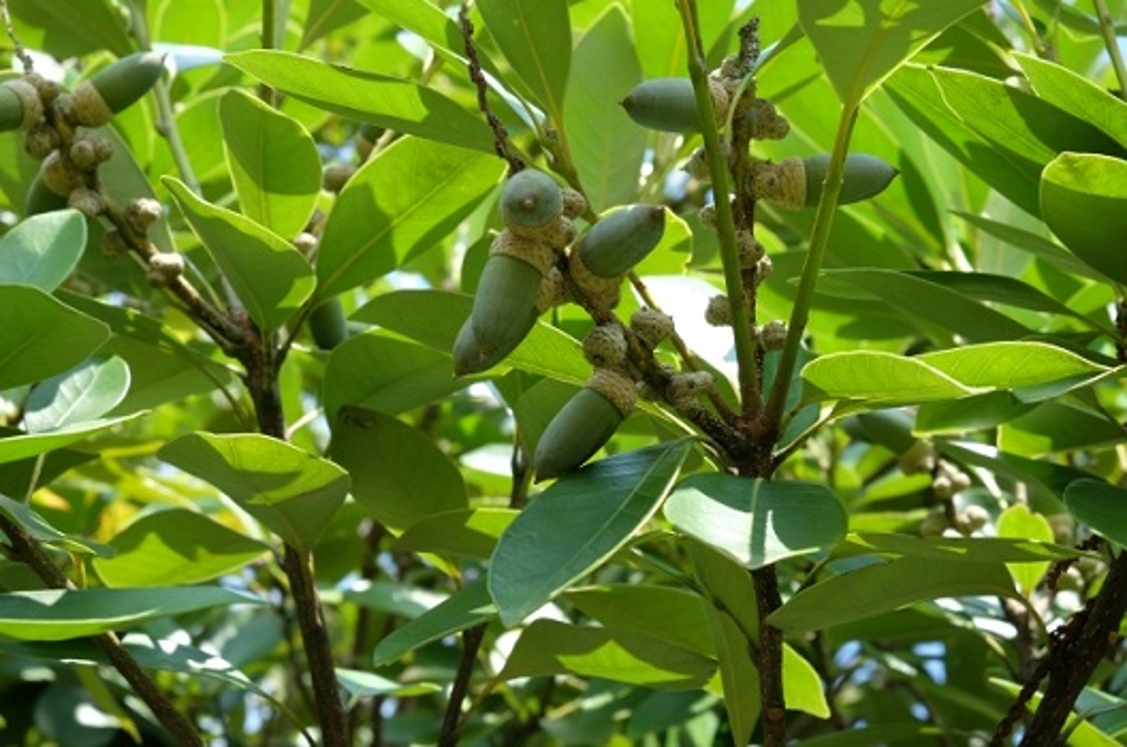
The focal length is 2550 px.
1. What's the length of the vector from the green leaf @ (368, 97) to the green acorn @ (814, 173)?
About 3.7 inches, straight-line.
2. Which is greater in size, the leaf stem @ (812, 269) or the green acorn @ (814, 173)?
The leaf stem, in real size.
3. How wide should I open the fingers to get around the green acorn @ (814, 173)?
I'd put it at 0.4 inches.
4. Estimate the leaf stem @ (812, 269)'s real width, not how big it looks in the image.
I'd estimate 0.1 inches.
